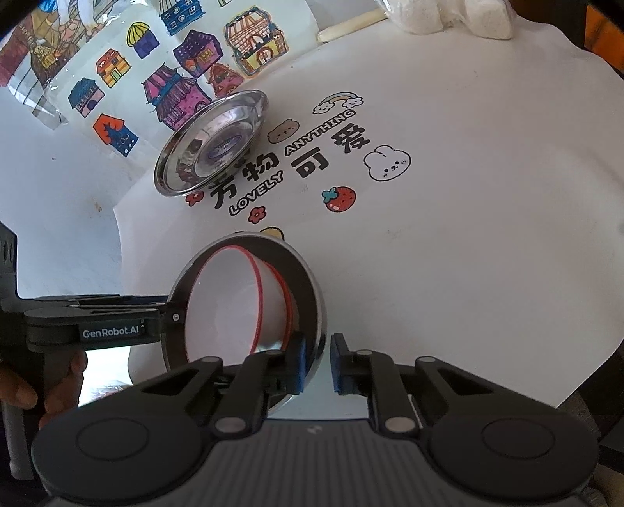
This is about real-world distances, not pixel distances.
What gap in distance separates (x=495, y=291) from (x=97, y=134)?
1.639 feet

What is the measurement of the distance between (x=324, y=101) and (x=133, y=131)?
0.918ft

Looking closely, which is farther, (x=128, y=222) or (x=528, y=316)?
(x=128, y=222)

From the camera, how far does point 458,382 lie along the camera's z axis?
74 mm

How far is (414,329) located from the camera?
0.183 meters

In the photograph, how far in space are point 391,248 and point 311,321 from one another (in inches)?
3.81

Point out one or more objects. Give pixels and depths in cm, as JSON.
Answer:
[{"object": "steel plate", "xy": [312, 289], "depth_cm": 15.2}]

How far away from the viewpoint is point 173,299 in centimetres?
18.4

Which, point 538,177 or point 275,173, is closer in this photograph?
point 538,177

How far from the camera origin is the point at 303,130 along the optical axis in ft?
0.956

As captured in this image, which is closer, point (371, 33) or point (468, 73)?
point (468, 73)

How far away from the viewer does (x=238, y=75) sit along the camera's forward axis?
0.348 m

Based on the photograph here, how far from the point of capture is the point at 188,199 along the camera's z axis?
320mm

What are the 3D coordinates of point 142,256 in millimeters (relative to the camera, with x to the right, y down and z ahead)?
(-217, -18, 319)

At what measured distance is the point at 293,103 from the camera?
12.49 inches

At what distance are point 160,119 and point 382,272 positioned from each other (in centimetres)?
38.1

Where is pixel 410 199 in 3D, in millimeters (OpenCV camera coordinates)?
(76, -57, 217)

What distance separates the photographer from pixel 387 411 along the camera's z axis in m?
0.061
